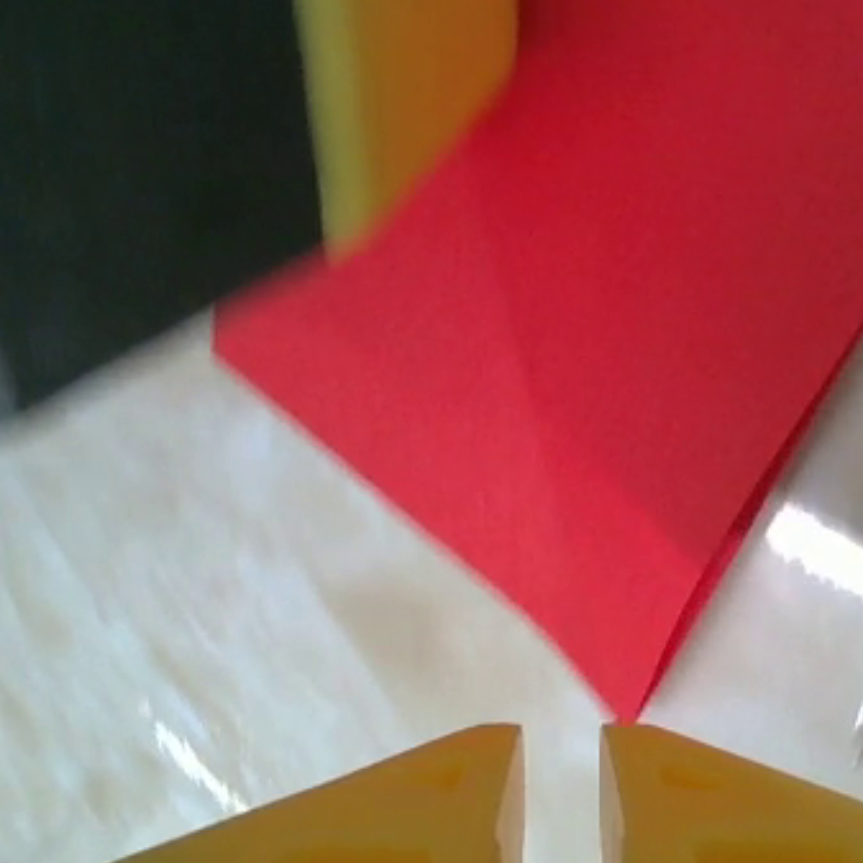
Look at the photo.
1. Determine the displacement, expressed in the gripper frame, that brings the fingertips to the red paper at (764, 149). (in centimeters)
Right: 2.2 cm, up: 4.8 cm, forward: 4.0 cm
